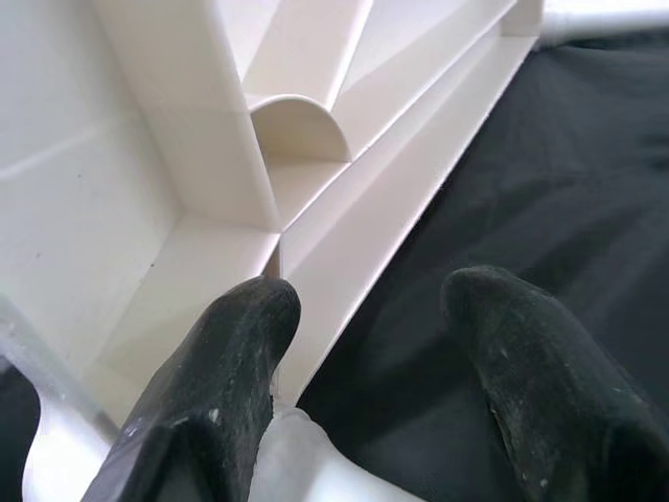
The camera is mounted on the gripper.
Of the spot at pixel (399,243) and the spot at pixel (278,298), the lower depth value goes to the spot at pixel (278,298).
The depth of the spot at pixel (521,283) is 8 cm.
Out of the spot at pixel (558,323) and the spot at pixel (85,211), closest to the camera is the spot at pixel (558,323).
